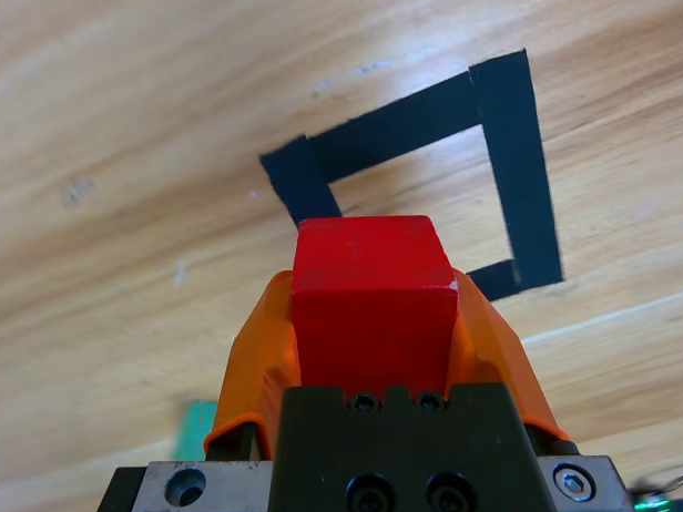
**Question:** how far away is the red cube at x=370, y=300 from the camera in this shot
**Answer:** 10.4 centimeters

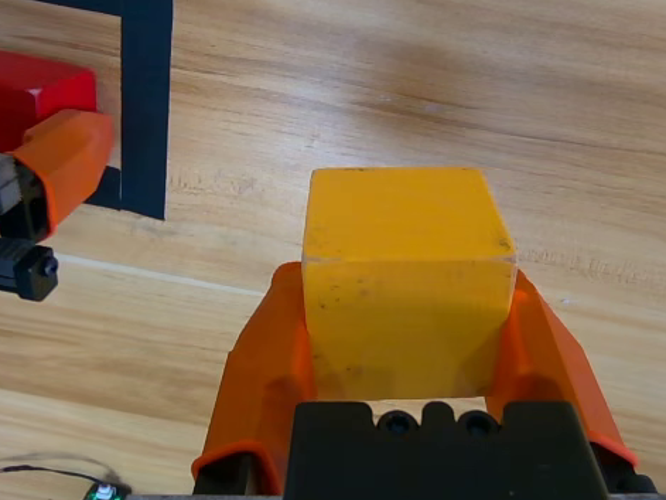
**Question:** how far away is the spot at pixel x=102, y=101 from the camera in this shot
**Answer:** 23.5 centimeters

